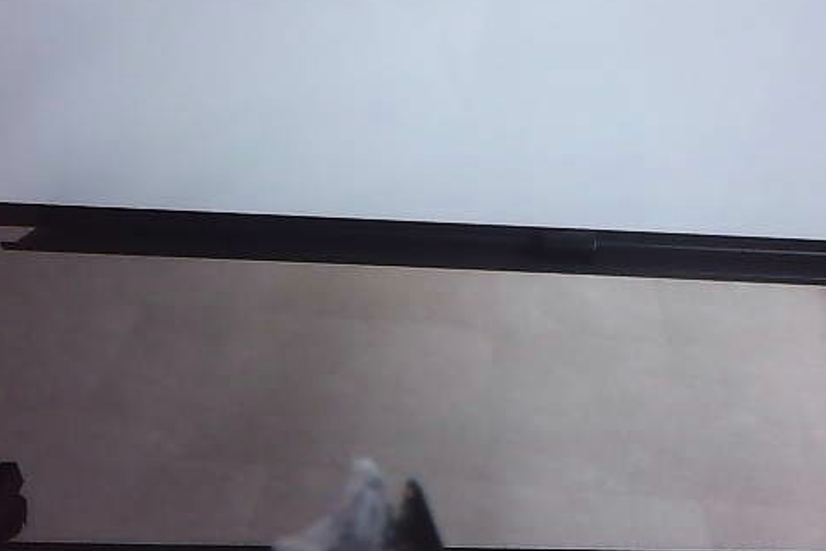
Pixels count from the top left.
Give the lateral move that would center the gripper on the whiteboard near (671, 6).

11.0 cm right

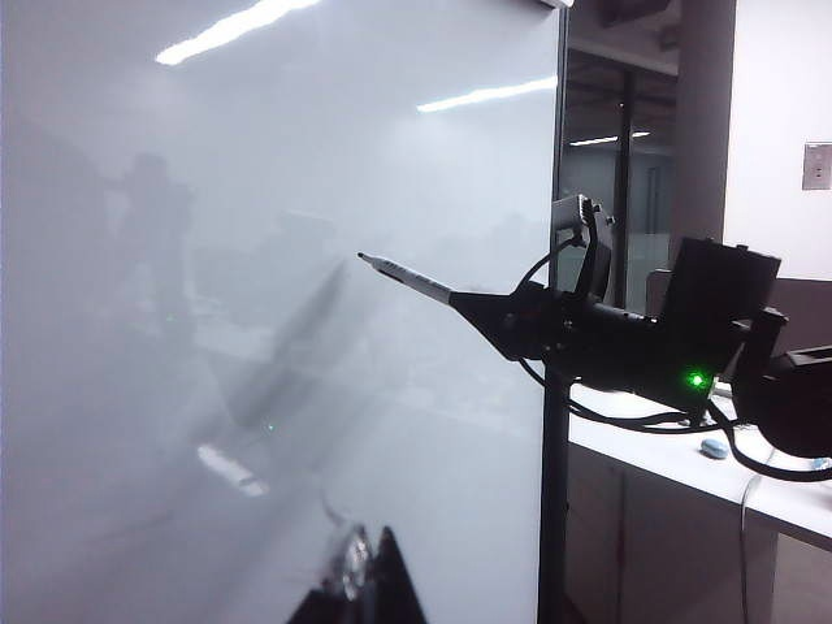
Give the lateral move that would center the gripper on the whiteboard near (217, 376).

16.5 cm left

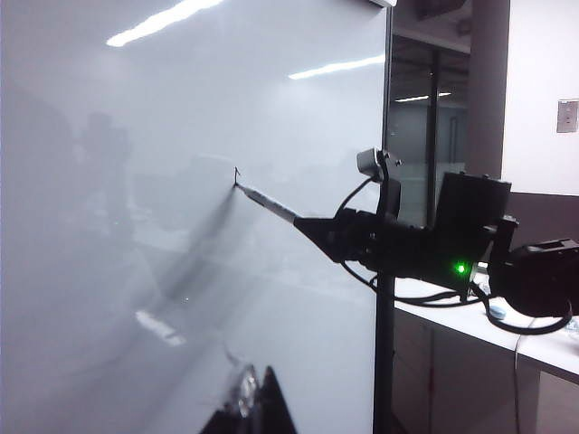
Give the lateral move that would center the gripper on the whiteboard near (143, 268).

17.2 cm left

